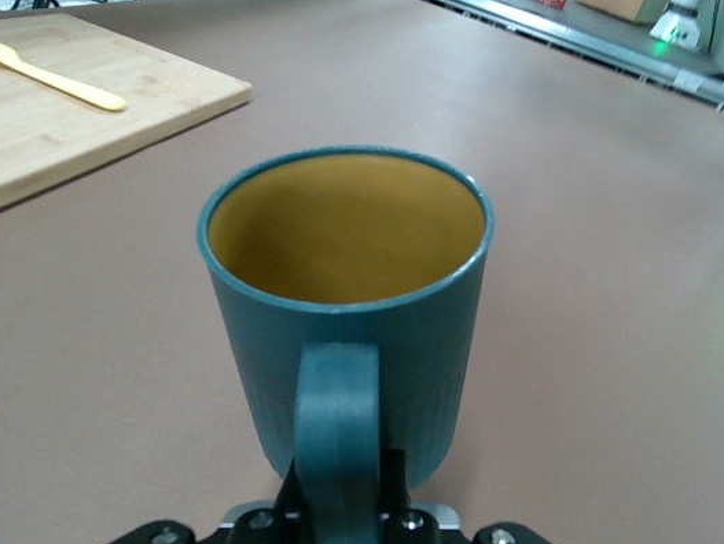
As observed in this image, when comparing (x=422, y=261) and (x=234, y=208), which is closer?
(x=234, y=208)

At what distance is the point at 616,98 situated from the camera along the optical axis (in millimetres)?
1059

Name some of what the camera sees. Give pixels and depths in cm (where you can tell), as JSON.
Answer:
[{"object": "handle", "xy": [338, 452], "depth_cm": 10.9}, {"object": "cup", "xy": [348, 304]}]

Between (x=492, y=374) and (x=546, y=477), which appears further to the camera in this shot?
(x=492, y=374)

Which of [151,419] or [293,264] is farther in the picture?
[151,419]

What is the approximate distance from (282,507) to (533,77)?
1.05 m

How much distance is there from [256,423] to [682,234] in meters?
0.57

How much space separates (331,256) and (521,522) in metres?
0.16

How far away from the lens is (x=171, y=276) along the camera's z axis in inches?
12.63

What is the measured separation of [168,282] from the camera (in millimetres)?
316

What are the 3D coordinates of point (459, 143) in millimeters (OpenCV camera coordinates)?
(115, -151, 623)

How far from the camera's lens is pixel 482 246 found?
0.13 metres

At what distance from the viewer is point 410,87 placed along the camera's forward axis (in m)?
0.76

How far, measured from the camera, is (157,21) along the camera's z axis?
0.71m

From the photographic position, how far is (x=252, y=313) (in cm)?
12.2

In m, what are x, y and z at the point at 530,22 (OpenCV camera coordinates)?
(0.598, -0.882, 1.864)

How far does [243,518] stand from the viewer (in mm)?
119

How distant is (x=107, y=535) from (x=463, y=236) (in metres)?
0.17
